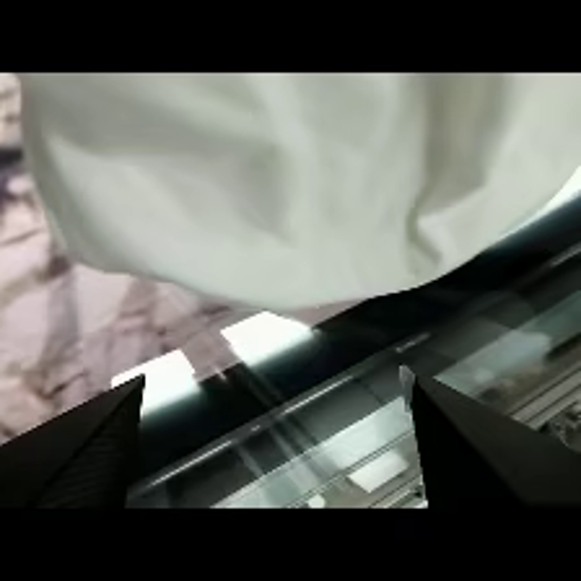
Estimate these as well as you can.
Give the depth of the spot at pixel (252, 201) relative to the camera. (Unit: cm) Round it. 28 centimeters
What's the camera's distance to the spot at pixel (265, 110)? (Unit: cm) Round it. 26 centimeters
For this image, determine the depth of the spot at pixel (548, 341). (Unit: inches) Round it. 19 inches
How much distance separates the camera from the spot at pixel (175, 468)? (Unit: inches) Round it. 13 inches
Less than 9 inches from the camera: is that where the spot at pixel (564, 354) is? no
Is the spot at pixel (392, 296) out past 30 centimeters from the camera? yes
